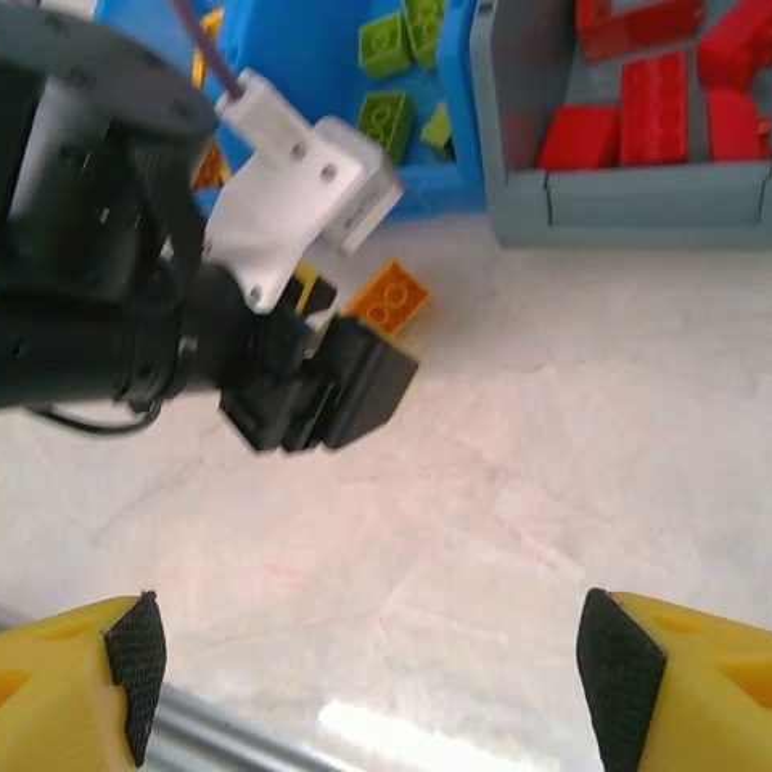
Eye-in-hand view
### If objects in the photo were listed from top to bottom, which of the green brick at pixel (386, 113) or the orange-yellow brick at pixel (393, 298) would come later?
the orange-yellow brick

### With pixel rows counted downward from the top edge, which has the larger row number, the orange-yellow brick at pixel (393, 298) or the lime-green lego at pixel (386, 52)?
the orange-yellow brick

